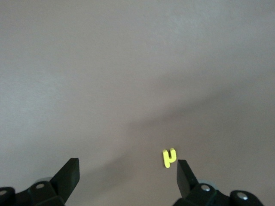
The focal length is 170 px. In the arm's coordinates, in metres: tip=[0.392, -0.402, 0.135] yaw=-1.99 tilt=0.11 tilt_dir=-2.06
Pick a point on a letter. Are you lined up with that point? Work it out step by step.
Letter: at (169, 157)
Going straight down, the gripper lands at: (124, 131)
Gap right in the picture ~ 0.082 m
Gap up in the picture ~ -0.054 m
Picture right, in the arm's axes = (cos(yaw), sin(yaw)) = (cos(-1.99), sin(-1.99)) = (-0.407, -0.913)
Picture up, in the arm's axes = (-sin(yaw), cos(yaw)) = (0.913, -0.407)
Move = gap right * picture right + gap up * picture up = 0.082 * (-0.407, -0.913) + (-0.054) * (0.913, -0.407) = (-0.083, -0.053) m
Target = tip + move = (0.392, -0.402) + (-0.083, -0.053) = (0.309, -0.455) m
Length of the move = sqrt((-0.083)**2 + (-0.053)**2) = 0.098 m
Lined up (within 0.02 m)? 0.098 >= 0.02, so no
